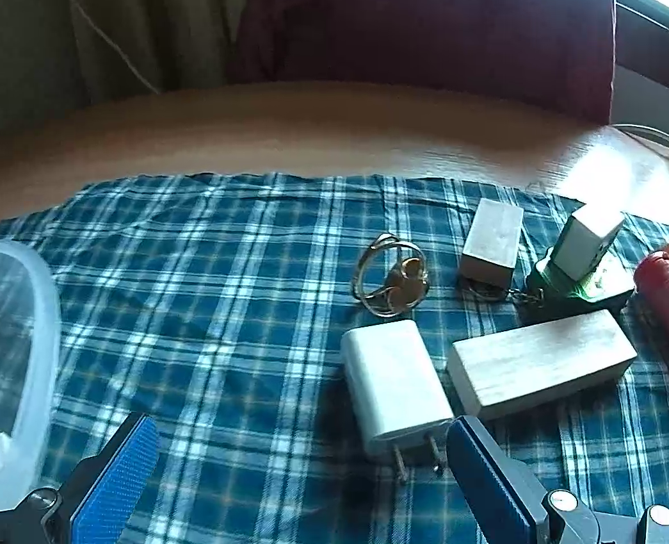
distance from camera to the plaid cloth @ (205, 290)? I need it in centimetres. 18.3 cm
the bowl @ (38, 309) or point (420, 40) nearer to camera The bowl @ (38, 309)
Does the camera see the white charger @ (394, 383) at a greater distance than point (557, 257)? Nope
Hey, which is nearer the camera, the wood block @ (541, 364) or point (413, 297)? The wood block @ (541, 364)
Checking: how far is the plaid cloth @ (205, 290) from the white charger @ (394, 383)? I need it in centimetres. 10.4 cm
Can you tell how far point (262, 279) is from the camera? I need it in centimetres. 18.9 cm
